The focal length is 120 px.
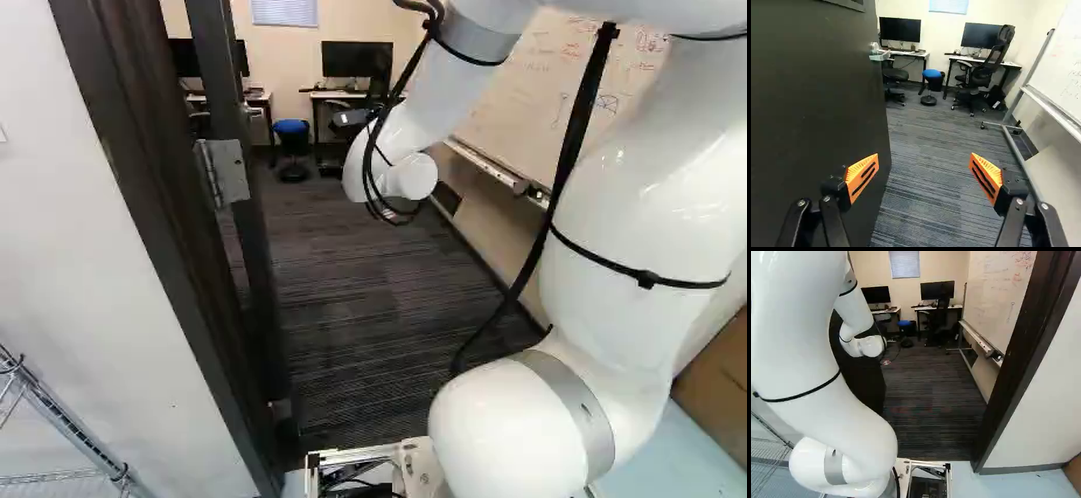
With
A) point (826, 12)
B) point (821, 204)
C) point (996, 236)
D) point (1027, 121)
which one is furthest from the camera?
point (1027, 121)

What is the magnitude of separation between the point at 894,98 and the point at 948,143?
145.8 centimetres

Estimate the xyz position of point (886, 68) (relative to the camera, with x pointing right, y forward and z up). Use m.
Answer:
(-0.601, 2.155, 1.077)

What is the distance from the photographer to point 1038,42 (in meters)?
1.75

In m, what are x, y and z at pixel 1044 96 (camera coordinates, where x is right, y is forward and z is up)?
(1.161, 1.109, 0.298)

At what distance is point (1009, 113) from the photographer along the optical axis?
167.0 centimetres

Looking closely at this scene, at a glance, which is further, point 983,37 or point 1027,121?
point 983,37

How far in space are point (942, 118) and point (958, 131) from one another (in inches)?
14.97

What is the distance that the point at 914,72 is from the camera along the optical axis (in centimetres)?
304.3

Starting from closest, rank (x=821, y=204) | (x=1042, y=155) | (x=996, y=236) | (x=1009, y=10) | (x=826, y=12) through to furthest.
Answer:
(x=821, y=204) < (x=826, y=12) < (x=996, y=236) < (x=1042, y=155) < (x=1009, y=10)

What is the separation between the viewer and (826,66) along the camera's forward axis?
31.3 cm

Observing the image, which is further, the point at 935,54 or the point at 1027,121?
the point at 935,54

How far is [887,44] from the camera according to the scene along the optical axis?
2777 millimetres

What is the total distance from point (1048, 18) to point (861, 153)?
284.2cm

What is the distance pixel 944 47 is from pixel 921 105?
1.43m

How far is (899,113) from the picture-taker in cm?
204.8

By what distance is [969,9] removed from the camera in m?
2.22

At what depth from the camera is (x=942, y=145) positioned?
1541 millimetres

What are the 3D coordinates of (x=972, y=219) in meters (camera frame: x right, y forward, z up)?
(0.400, 0.924, -0.701)

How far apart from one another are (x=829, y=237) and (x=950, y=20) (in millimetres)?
3243

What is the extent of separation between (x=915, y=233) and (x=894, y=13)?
11.693 ft

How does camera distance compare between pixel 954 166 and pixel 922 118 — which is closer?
pixel 954 166

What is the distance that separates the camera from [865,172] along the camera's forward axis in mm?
153
